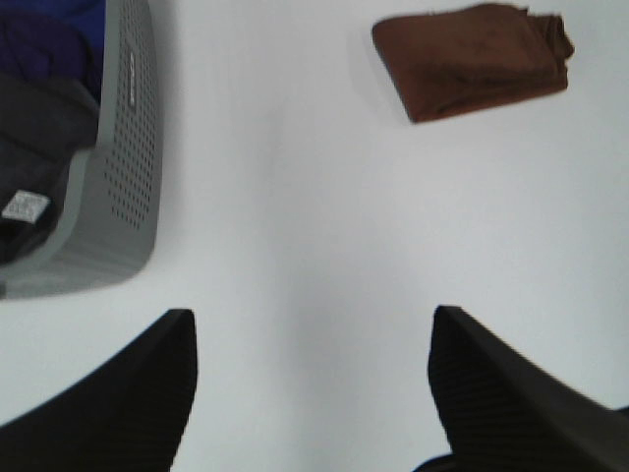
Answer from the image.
Can you tell how far the small white tag seen at (27, 206) is from the camera?
=> about 44.3 centimetres
Which way is the small white tag seen at (27, 206) from the gripper, left or right?
=> left
